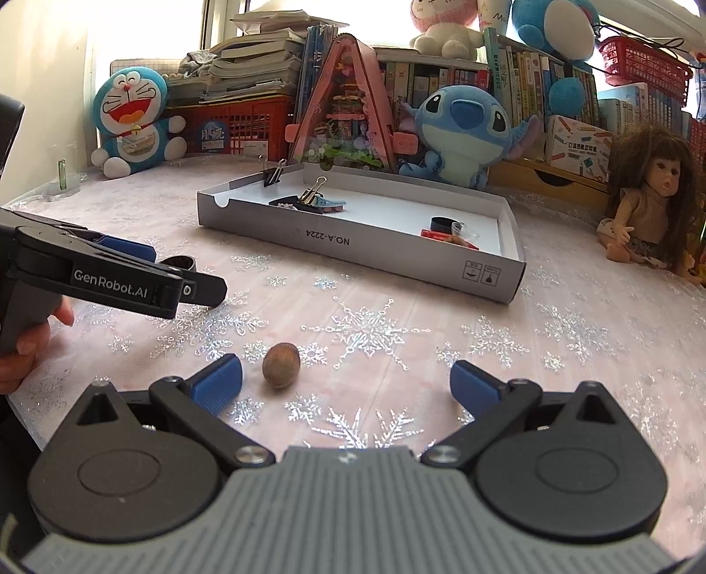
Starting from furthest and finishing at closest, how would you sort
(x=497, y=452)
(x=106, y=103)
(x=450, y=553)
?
(x=106, y=103)
(x=497, y=452)
(x=450, y=553)

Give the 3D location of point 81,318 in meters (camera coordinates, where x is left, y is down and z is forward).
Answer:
(0.182, 0.026, 0.168)

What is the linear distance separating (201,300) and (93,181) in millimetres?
601

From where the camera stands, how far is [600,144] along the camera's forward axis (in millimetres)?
416

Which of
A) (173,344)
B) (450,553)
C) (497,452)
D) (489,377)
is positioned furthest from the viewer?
(173,344)

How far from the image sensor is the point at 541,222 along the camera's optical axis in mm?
434

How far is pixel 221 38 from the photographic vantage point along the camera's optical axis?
0.739m

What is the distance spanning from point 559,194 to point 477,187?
0.189 metres

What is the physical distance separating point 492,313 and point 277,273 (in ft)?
0.525

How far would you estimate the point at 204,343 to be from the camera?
169 millimetres

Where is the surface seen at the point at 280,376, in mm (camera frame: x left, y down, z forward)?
(31, 44, 145)

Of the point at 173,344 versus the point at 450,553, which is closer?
the point at 450,553

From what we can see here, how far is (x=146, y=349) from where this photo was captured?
0.157m

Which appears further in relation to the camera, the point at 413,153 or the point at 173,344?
the point at 413,153

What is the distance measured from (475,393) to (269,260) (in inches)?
7.62

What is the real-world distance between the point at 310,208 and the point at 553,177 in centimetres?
43.2

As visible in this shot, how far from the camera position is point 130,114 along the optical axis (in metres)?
0.499

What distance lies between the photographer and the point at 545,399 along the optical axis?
78 mm

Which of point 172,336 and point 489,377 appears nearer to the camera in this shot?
point 489,377

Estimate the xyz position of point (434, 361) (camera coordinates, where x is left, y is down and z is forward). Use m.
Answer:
(-0.047, 0.045, 0.173)

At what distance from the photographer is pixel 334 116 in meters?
0.476

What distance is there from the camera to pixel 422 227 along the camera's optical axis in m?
0.353

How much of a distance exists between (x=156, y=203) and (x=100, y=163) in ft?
1.103
